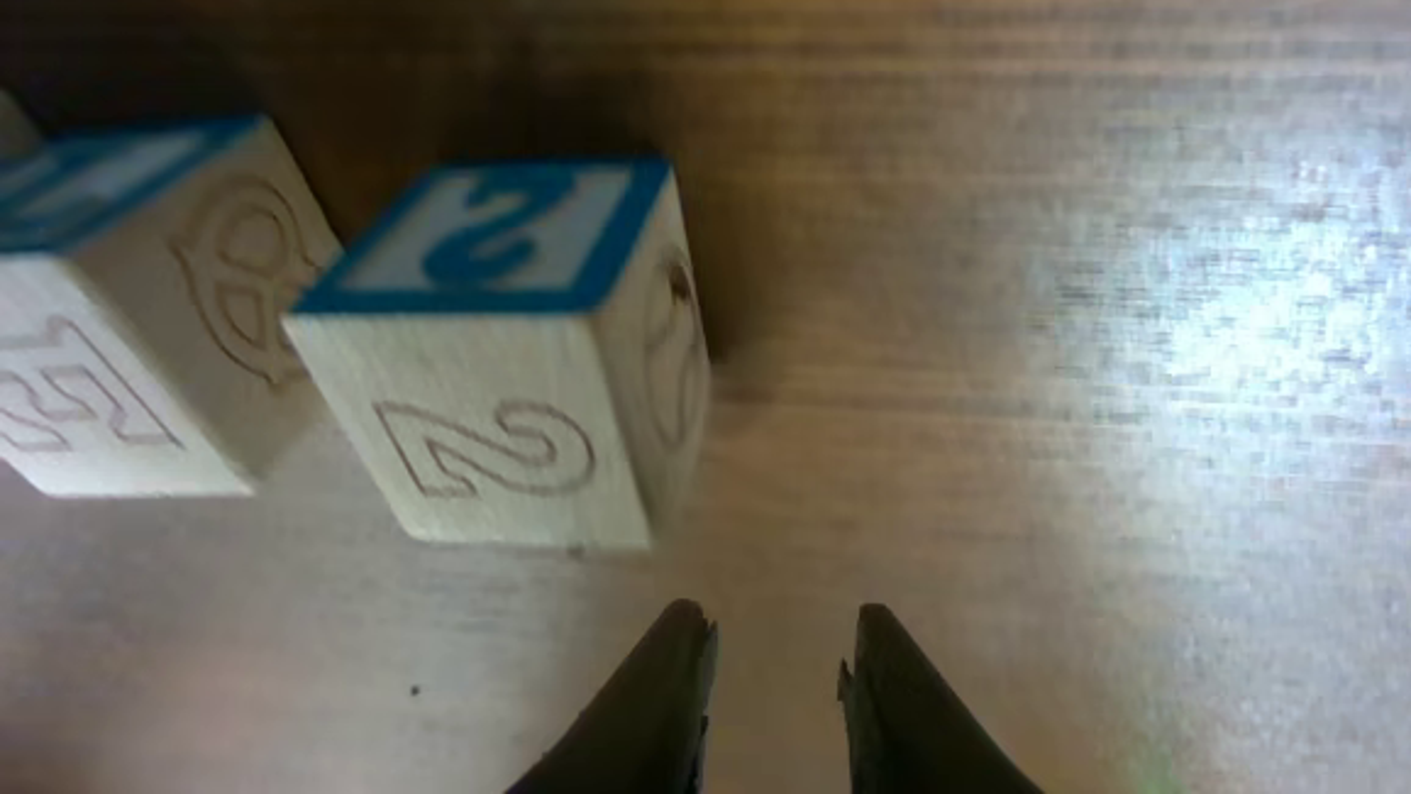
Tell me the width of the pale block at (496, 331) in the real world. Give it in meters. 0.040 meters
